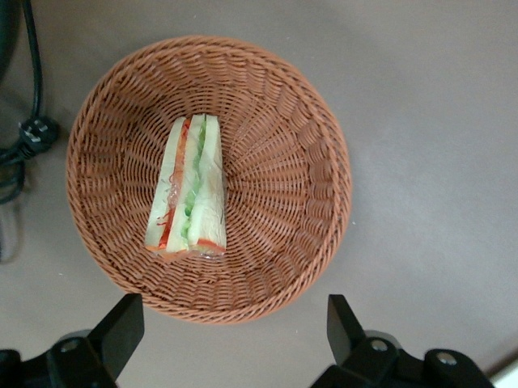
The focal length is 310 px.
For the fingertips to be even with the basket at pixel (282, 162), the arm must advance 18.8 cm.
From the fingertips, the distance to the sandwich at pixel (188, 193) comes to 13.2 cm.
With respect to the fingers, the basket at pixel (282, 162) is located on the right.
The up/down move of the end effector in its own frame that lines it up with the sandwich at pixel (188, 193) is 3.8 cm up.
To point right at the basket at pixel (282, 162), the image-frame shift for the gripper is up.
